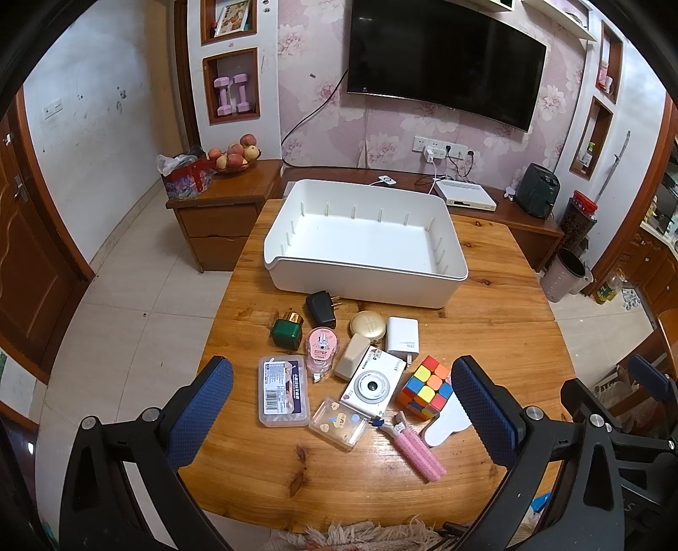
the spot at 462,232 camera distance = 562 millimetres
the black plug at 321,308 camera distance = 373 millimetres
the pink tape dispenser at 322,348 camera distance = 339 millimetres
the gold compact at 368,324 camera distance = 365 millimetres
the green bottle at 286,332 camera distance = 330 millimetres
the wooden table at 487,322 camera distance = 395 millimetres
